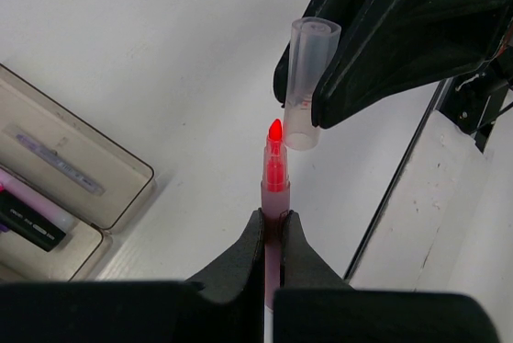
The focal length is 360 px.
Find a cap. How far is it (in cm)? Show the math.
Pixel: (307, 82)
Endpoints: (305, 150), (317, 17)
Span in the image = √((317 − 305)² + (150 − 17)²) = 134 px
Real span ≈ 4.1 cm
Depth = focal length × real span / span in the image = 360 × 4.1 / 134 = 11.0 cm
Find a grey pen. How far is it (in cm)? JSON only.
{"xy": [57, 157], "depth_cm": 39.3}
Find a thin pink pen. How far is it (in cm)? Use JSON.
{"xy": [273, 183], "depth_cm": 12.7}
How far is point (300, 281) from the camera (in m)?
0.079
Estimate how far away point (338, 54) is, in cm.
10.0
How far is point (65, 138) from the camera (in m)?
0.407
